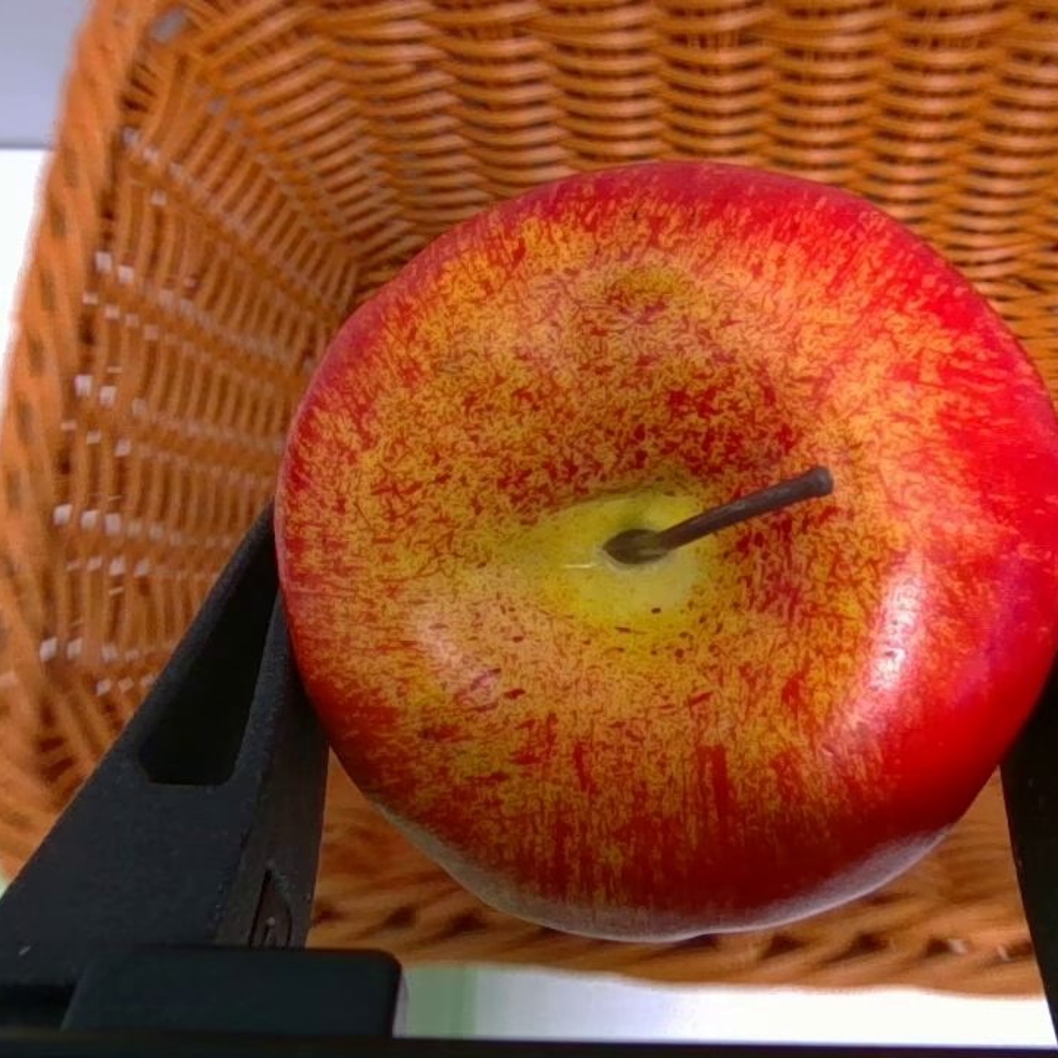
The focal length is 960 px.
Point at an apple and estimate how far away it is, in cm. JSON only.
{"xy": [678, 729], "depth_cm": 7.5}
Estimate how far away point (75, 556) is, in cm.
17.8
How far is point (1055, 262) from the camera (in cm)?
24.4
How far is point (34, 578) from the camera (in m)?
0.17
